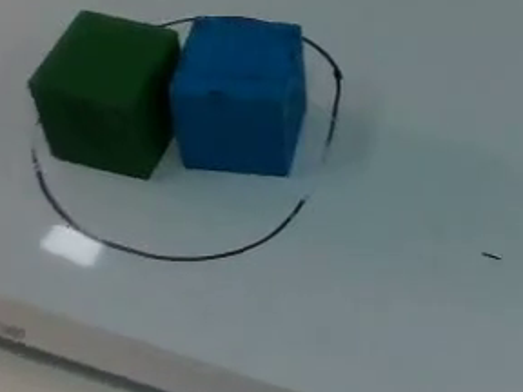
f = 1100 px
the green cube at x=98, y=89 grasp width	58 millimetres
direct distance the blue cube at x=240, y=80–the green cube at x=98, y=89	61 millimetres
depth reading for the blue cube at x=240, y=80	471 millimetres
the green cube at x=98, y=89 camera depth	474 millimetres
